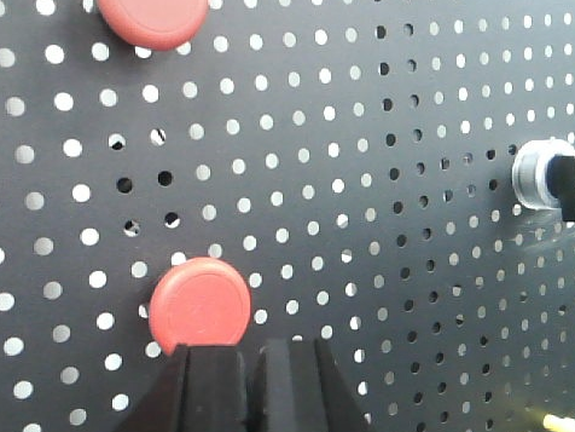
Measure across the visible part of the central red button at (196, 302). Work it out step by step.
True size ~ 3.9 cm
Opposite edges: (149, 309), (250, 296)
Size in the image = sqrt((250 - 149)**2 + (309 - 296)**2) = 102 px
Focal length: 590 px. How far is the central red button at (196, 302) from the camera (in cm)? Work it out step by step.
Depth = focal length * true size / size in the image = 590 * 3.9 / 102 = 22.6 cm
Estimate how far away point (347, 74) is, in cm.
26.1
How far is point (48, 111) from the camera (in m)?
0.204
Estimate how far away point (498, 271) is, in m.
0.321
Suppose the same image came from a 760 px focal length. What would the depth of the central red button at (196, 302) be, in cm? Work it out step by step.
Depth = focal length * true size / size in the image = 760 * 3.9 / 102 = 29.1 cm
